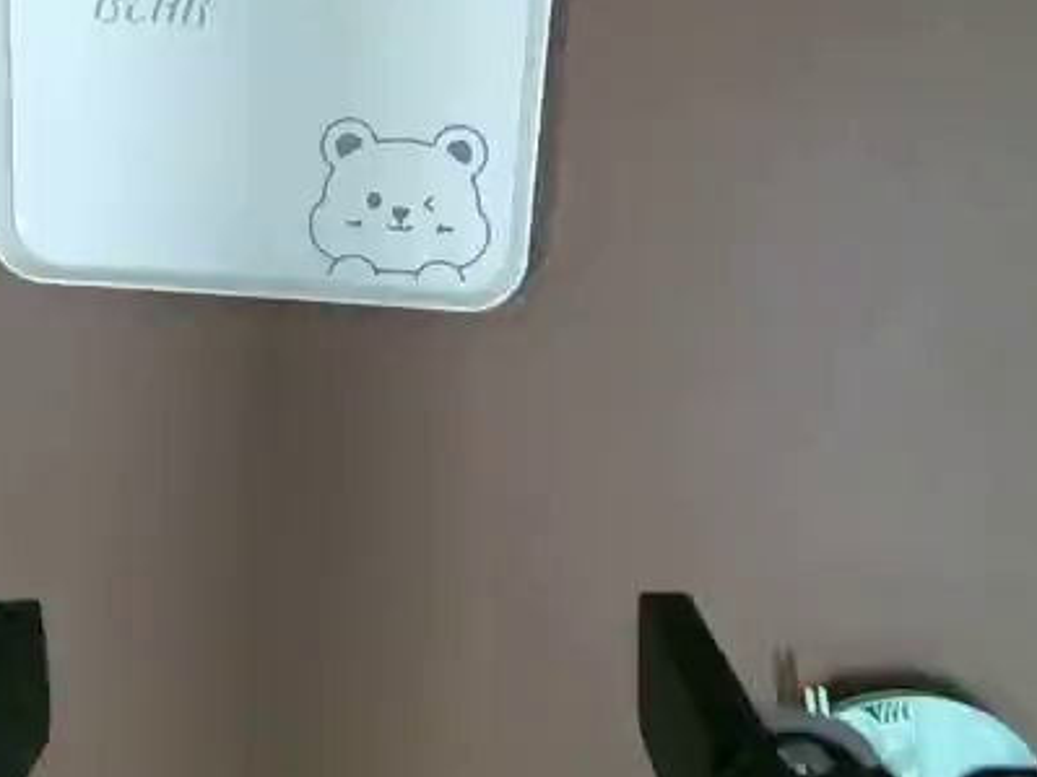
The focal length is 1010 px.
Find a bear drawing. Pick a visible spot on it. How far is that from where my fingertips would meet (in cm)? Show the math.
Where the fingertips would meet: pixel (351, 601), depth ≈ 15.6 cm
Bear drawing: pixel (398, 211), depth ≈ 57.3 cm
Forward = object depth - fingertip depth = 57.3 - 15.6 = 41.7 cm
Right of the fingertips ≈ 0.4 cm
Down from the fingertips ≈ -7.6 cm
Straight-line distance = √(forward² + right² + down²) = √(41.7² + 0.4² + (-7.6)²) = 42.4 cm
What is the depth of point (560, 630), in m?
0.626
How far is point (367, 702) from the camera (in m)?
0.641
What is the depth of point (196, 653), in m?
0.637
